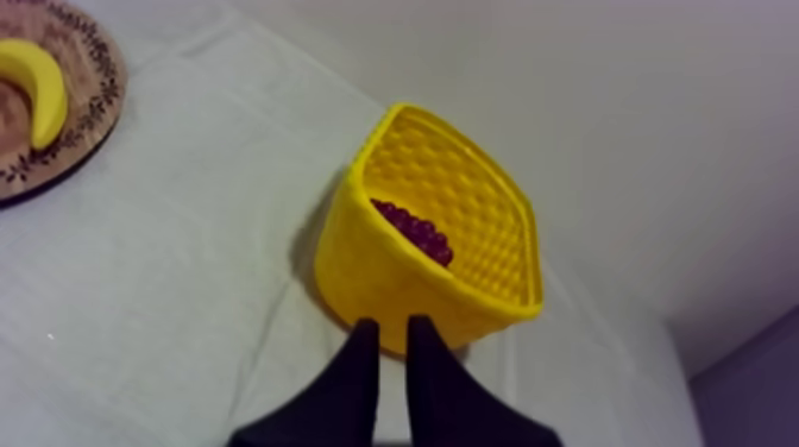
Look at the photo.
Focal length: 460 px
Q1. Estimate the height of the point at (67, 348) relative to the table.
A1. 0.0 in

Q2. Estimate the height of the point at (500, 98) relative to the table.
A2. 4.3 in

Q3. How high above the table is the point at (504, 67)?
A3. 5.8 in

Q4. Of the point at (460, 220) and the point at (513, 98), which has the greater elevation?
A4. The point at (513, 98)

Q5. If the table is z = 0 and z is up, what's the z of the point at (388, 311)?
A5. 1.9 in

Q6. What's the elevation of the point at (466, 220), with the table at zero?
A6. 1.5 in

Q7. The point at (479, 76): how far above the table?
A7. 4.5 in

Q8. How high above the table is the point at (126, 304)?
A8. 0.0 in

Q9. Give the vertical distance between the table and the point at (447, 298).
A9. 3.5 in

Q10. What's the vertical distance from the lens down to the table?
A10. 10.6 in

